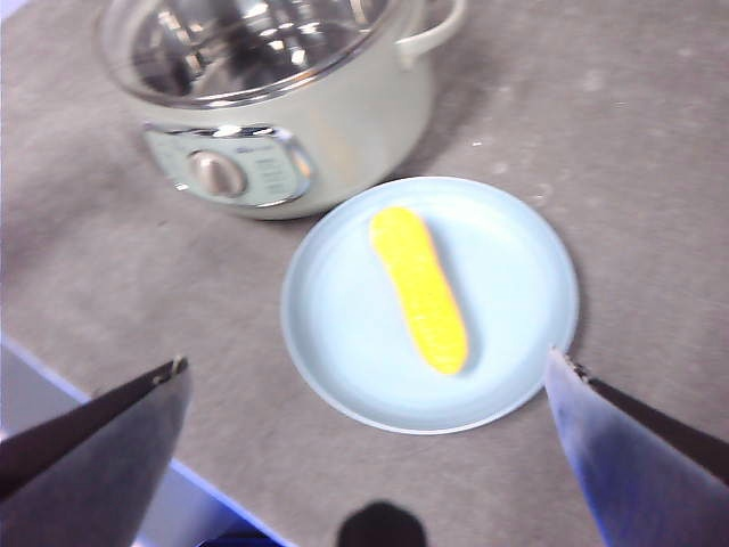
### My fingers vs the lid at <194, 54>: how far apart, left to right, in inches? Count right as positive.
-6.2

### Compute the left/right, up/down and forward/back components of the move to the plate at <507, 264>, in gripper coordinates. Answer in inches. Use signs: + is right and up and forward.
[+3.9, -2.3, +9.2]

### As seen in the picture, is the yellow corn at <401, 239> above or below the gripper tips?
Above

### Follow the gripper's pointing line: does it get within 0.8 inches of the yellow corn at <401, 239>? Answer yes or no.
No

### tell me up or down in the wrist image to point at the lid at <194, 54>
up

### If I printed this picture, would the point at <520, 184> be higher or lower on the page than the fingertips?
Higher

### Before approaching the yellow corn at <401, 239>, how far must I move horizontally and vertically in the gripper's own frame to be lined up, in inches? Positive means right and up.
[+0.8, -1.5]

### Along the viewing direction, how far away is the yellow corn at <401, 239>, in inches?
14.2

